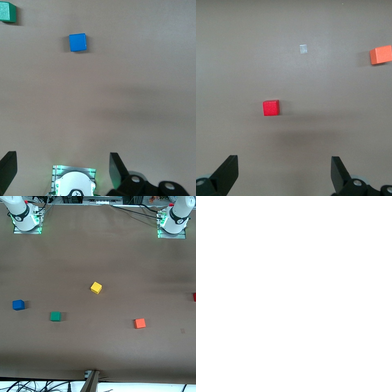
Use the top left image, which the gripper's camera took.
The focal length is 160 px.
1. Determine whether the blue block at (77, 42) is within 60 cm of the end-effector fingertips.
yep
